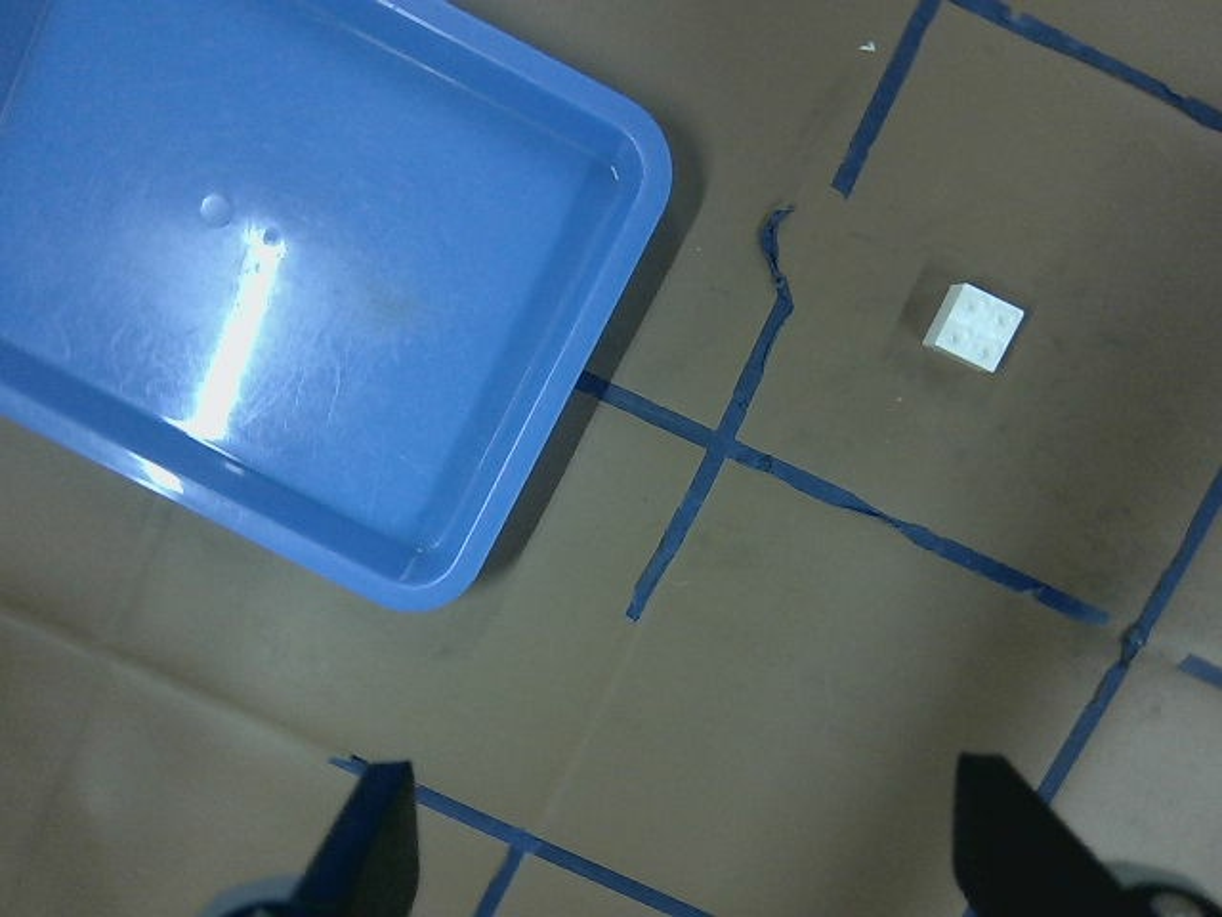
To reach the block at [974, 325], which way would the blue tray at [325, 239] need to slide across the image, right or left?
right
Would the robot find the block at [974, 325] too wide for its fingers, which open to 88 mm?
no
